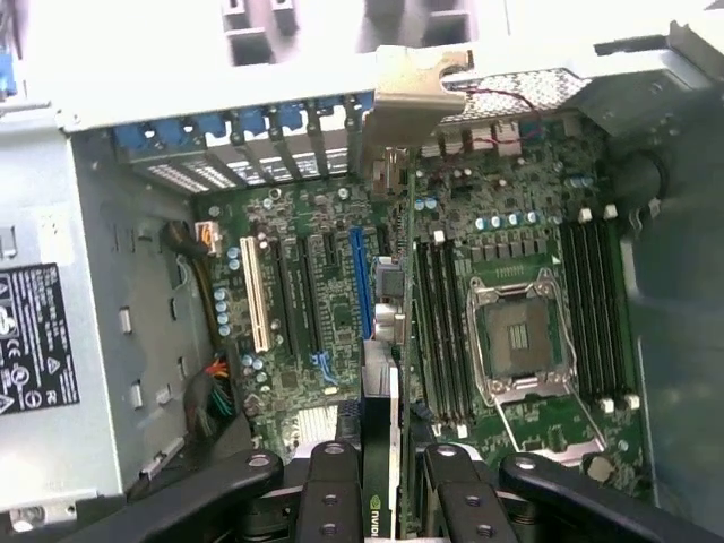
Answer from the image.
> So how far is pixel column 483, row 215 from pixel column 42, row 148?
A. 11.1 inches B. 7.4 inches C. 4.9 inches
A
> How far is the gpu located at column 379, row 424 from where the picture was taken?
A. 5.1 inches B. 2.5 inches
A
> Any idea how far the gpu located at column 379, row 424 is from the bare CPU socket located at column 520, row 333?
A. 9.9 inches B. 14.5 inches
A
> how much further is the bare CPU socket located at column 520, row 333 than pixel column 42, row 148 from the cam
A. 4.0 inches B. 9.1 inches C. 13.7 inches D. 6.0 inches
D
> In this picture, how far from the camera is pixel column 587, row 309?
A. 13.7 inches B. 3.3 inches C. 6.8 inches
A
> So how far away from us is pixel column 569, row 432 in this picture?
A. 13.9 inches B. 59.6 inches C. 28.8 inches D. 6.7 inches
A
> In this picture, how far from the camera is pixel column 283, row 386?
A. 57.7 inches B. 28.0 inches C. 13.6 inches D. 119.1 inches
C
